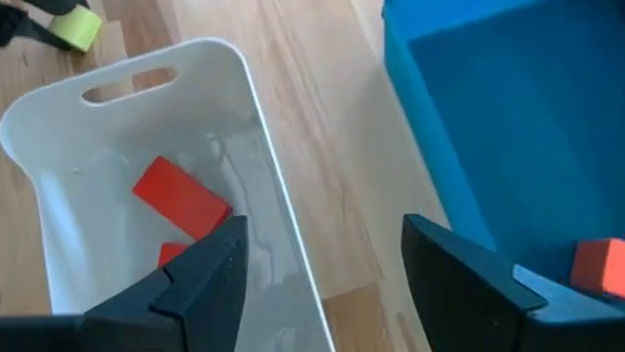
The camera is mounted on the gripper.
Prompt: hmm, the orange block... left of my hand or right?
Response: Right

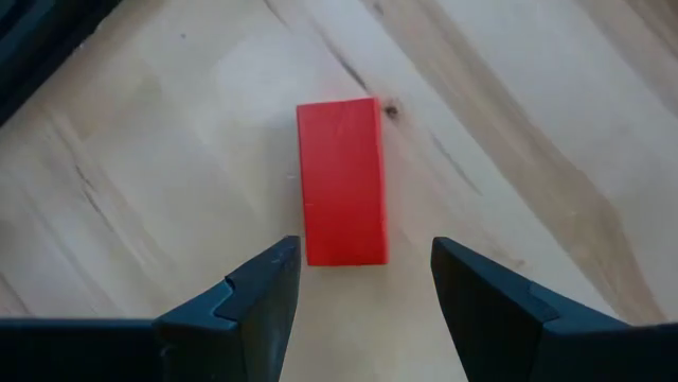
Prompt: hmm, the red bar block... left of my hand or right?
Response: Left

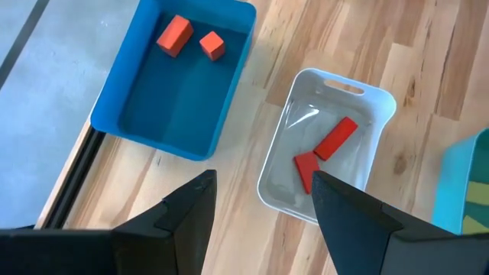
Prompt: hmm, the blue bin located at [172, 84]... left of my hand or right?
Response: Left

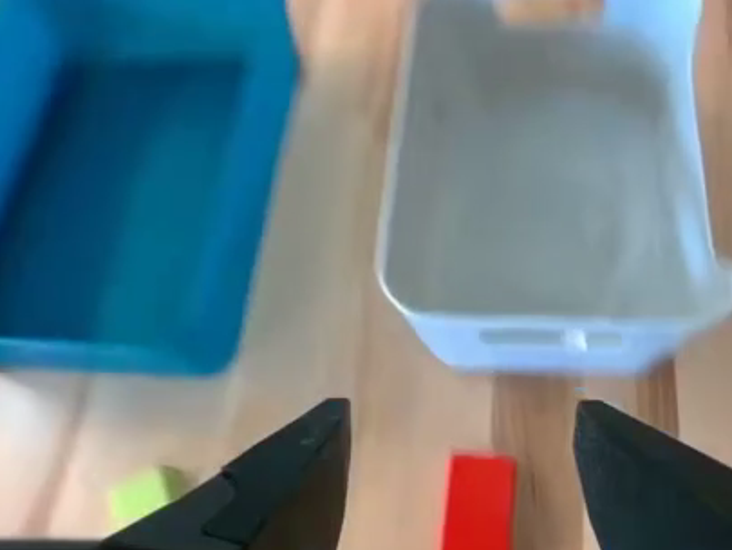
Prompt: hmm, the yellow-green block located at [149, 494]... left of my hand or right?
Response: Left

